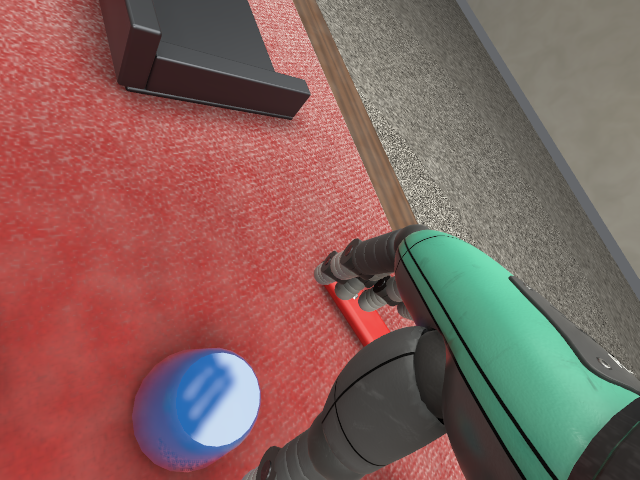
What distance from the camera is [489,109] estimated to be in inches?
165.90

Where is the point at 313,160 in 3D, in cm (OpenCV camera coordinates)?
(-1.0, -12.3, 56.7)

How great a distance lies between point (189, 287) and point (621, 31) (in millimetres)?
6519

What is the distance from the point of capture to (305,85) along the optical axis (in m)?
0.541

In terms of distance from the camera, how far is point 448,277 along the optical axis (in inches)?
4.10

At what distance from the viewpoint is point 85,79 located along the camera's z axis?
1.314 ft

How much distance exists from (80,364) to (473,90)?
470.7cm

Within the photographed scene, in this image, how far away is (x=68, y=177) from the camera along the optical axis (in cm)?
34.5

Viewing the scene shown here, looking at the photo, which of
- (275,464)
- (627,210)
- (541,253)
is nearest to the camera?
(275,464)

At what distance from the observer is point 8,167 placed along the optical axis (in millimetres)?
319

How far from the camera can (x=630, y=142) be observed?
4726 mm

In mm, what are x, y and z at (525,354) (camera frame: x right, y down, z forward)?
(43, 24, 76)

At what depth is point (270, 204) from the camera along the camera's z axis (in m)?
0.476

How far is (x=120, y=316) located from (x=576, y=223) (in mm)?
5017

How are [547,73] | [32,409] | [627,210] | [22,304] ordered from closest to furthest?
[32,409], [22,304], [627,210], [547,73]

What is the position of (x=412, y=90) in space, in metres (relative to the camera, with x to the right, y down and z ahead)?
(0.796, -1.287, 3.150)

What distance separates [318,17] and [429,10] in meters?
4.673

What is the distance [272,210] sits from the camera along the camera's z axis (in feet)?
1.554

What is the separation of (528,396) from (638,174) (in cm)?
620.0

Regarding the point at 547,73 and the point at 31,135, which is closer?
the point at 31,135

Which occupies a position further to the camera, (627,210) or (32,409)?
(627,210)

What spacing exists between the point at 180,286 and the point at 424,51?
414.5 centimetres
